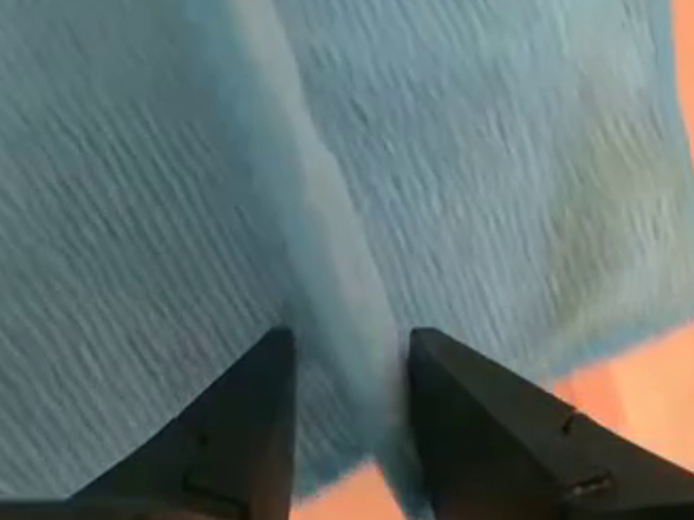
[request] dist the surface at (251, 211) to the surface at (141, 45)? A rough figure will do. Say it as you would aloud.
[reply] three centimetres
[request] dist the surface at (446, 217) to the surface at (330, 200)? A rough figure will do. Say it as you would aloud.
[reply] two centimetres
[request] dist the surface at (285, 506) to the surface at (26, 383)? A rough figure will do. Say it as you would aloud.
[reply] five centimetres
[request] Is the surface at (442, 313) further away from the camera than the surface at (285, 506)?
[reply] yes
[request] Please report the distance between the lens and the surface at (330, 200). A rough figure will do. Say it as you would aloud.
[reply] eleven centimetres
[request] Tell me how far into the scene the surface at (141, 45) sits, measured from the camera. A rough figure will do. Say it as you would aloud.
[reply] nine centimetres
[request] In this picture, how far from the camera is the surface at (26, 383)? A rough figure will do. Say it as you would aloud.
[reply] ten centimetres
